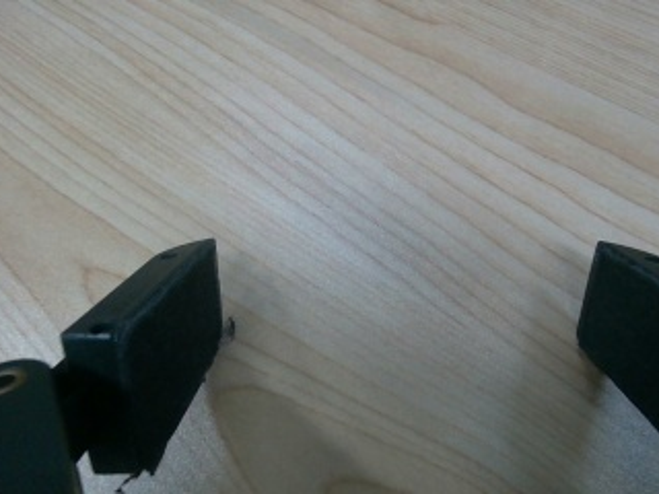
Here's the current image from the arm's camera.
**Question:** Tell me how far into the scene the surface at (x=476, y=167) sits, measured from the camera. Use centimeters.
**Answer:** 12.1

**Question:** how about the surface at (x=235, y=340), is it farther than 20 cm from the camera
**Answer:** no

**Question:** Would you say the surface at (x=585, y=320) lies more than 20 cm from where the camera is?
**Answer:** no

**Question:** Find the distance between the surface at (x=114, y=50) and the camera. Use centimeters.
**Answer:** 15.1

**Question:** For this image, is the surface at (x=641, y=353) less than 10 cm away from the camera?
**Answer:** yes

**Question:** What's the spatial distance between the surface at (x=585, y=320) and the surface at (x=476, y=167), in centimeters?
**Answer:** 4.9

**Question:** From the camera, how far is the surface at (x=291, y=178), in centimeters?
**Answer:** 12.3

